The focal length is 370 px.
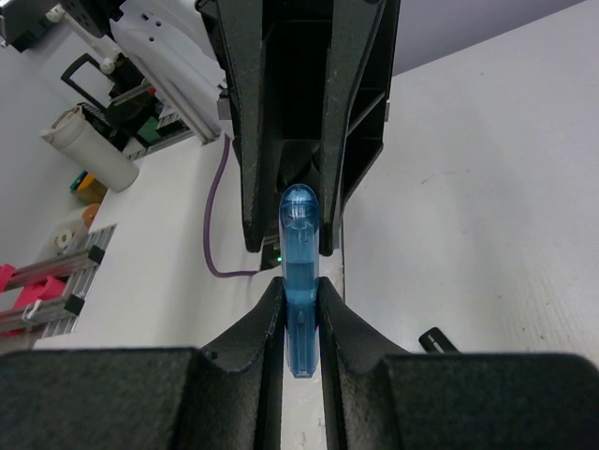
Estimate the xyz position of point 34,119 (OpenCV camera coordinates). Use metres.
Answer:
(-1.533, -0.625, 2.043)

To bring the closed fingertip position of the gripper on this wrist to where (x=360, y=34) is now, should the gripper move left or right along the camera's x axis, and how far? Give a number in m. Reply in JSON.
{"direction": "right", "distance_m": 0.019}

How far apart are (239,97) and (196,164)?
69.7cm

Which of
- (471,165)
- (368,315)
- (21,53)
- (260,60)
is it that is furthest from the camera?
(21,53)

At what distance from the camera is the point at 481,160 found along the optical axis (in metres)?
0.464

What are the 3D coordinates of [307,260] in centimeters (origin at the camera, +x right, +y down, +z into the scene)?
(0.0, 1.0, 12.1)

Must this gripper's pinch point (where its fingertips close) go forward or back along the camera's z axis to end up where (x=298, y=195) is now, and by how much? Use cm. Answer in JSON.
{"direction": "back", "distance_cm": 2.7}

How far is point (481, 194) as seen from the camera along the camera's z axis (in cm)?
43.7

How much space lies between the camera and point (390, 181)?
0.513 metres

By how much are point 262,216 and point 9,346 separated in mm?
875

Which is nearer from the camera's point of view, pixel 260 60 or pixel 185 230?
pixel 260 60

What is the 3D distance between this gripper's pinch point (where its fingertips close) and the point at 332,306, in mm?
43

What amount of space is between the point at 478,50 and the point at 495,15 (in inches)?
2.89

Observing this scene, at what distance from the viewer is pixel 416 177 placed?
1.627 feet

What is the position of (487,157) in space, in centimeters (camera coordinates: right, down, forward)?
(22.8, -9.2, 46.3)

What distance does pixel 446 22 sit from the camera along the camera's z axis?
0.612m

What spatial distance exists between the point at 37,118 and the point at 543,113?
2.474 metres

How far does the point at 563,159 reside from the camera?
1.359 ft

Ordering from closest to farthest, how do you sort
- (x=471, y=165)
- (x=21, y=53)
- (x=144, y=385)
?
(x=144, y=385) < (x=471, y=165) < (x=21, y=53)

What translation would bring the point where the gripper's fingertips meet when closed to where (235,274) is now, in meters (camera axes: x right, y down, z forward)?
(-0.102, 0.045, 0.386)

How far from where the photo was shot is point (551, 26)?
0.544 meters

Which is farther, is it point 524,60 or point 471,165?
point 524,60

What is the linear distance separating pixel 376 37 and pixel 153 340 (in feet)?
1.725

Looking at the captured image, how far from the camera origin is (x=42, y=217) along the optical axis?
208.7cm

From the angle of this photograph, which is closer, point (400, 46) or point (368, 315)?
point (368, 315)

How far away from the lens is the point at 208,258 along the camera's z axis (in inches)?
22.69

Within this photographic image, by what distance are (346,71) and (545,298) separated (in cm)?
33.2
